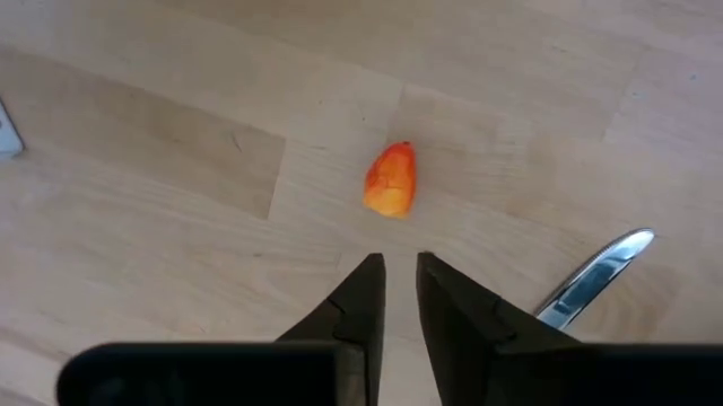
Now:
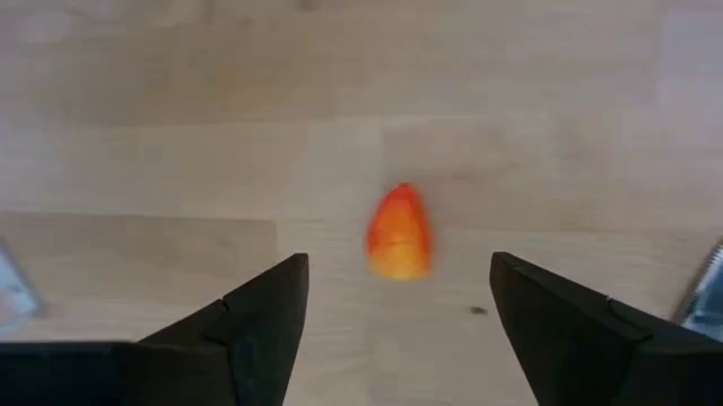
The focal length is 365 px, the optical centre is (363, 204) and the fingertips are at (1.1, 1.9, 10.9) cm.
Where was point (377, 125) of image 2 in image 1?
[398, 86]
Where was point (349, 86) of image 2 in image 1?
[386, 45]
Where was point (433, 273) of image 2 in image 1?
[409, 216]
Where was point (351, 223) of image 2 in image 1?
[350, 159]
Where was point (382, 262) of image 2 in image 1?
[376, 199]
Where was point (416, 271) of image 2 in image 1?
[400, 212]
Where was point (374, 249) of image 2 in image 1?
[372, 187]
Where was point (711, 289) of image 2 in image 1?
[579, 282]
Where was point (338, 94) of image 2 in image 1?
[376, 49]
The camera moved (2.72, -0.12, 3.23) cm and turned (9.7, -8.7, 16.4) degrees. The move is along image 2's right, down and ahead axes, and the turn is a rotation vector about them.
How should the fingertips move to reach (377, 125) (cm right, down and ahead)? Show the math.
Same point in image 1: (398, 86)
Lens distortion: small
Corrected for the turn = (398, 86) rotated by (-9.7, 8.7, -16.4) degrees = (426, 136)
Disparity in x = 426 − 377 = 49 px
Pixels from centre = 426 − 363 = 63 px
Depth = (focal length × move right − pixels from centre × move ahead) ÷ disparity = (365 × 2.72 − 63 × 3.23) ÷ 49 = (992.8 − 203.49) ÷ 49 = 789.31 ÷ 49 = 16.1 cm
Right of the camera = (x − centre x) × depth ÷ focal length = (377 − 363) × 16.1 ÷ 365 = 0.6 cm
Down from the camera = (y − centre y) × depth ÷ focal length = (125 − 204) × 16.1 ÷ 365 = -3.5 cm
Offset = (right, down, depth) − fingertips = (0.6, -3.5, 16.1) − (1.1, 1.9, 10.9) = (-0.5, -5.4, 5.2) cm
If I closed now, would that point be between the fingertips? no
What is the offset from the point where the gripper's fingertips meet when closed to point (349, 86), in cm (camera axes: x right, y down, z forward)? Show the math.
Same point in image 1: (386, 45)
Lens distortion: small
Corrected for the turn = (386, 45) rotated by (-9.7, 8.7, -16.4) degrees = (403, 104)
Disparity in x = 403 − 349 = 54 px
Pixels from centre = 403 − 363 = 40 px
Depth = (focal length × move right − pixels from centre × move ahead) ÷ disparity = (365 × 2.72 − 40 × 3.23) ÷ 54 = (992.8 − 129.2) ÷ 54 = 863.6 ÷ 54 = 16.0 cm
Right of the camera = (x − centre x) × depth ÷ focal length = (349 − 363) × 16.0 ÷ 365 = -0.6 cm
Down from the camera = (y − centre y) × depth ÷ focal length = (86 − 204) × 16.0 ÷ 365 = -5.2 cm
Offset = (right, down, depth) − fingertips = (-0.6, -5.2, 16.0) − (1.1, 1.9, 10.9) = (-1.7, -7.1, 5.1) cm
If I closed now, would that point be between the fingertips? no
